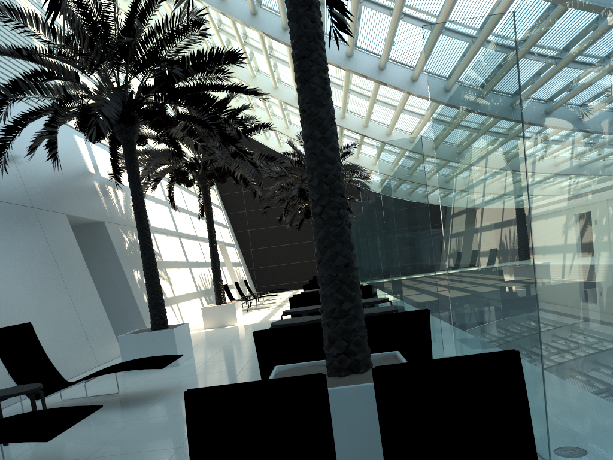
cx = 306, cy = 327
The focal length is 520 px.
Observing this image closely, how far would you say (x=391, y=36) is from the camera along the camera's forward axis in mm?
12345

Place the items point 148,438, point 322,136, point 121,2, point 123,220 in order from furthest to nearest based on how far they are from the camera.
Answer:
point 121,2 → point 123,220 → point 148,438 → point 322,136

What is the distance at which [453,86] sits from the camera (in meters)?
2.96

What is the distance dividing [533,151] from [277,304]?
19267 millimetres

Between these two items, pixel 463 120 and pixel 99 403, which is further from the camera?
pixel 99 403

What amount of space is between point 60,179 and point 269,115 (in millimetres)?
16183

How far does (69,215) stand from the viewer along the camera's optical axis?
11.5 m

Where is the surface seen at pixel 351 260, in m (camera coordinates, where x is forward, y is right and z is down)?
(3.59, 0.31, -0.46)

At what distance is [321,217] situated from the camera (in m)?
3.57

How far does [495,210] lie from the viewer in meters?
3.03

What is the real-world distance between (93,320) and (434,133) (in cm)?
939

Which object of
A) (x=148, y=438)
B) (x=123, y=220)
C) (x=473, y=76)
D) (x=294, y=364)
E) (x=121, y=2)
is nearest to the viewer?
(x=473, y=76)

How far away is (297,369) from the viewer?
13.3ft

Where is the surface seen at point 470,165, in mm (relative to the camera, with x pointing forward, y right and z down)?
(3005, 943, -933)

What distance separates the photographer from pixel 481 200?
119 inches

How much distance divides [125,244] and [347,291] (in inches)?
468

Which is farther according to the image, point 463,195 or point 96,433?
point 96,433

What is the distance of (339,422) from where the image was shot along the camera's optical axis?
10.6ft

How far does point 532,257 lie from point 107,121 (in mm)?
6557

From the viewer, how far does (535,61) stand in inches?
107

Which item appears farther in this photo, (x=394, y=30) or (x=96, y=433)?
(x=394, y=30)

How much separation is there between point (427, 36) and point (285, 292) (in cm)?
2954

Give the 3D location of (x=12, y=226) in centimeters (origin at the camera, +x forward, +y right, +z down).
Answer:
(912, -513, -175)
